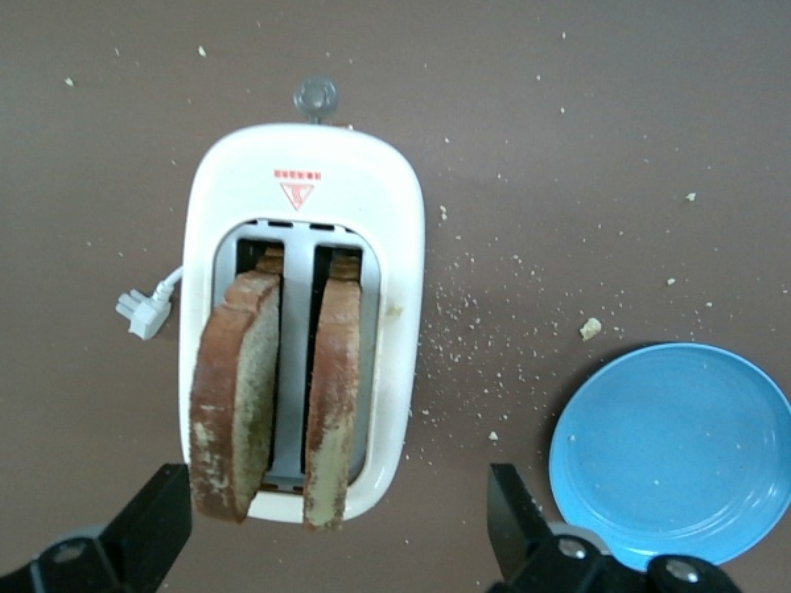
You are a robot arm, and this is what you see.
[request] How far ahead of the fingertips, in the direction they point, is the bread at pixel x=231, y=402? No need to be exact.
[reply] 40 mm ahead.
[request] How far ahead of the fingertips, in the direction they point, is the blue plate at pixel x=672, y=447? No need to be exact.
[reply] 256 mm ahead.
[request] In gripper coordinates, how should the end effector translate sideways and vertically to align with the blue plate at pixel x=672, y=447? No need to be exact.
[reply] Go 263 mm right and 100 mm down.
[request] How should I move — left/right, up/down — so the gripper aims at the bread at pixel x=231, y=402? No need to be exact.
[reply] Shift it 46 mm left and 11 mm up.
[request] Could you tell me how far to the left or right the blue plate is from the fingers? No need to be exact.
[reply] Maybe 263 mm right.
